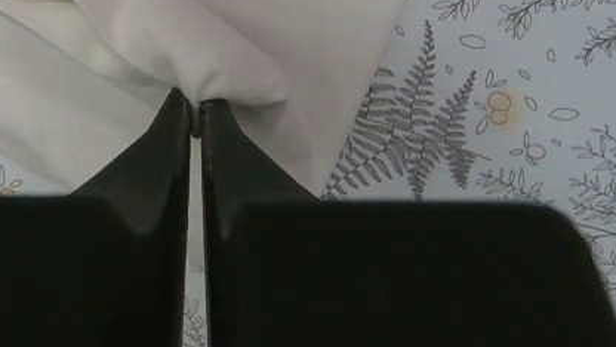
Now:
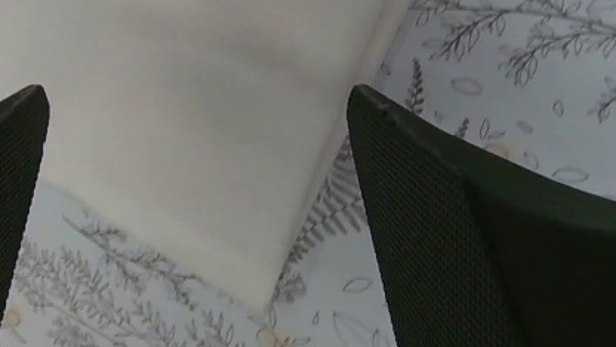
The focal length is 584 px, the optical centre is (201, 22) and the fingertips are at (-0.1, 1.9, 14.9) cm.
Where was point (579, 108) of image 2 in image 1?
[568, 55]
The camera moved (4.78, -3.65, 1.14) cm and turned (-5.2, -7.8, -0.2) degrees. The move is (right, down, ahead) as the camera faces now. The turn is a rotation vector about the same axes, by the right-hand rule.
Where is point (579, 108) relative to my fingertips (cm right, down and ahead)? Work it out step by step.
Same point in image 1: (568, 55)
Lens distortion: small
With the camera's turn undone = (568, 55) rotated by (5.2, 7.8, 0.2) degrees = (690, 4)
Shift in x = 690 - 579 = 111 px
Pixels from centre = 690 - 201 = 489 px
Depth = (focal length * move right - pixels from centre * move ahead) / shift = (584 * 4.78 - 489 * 1.14) / 111 = (2791.52 - 557.46) / 111 = 2234.06 / 111 = 20.1 cm
Right of the camera: about 13.2 cm
Down from the camera: about 3.0 cm
From the fingertips = (right, down, depth) - fingertips = (13.2, 3.0, 20.1) - (-0.1, 1.9, 14.9) = (13.3, 1.1, 5.2) cm
Between the fingers? no
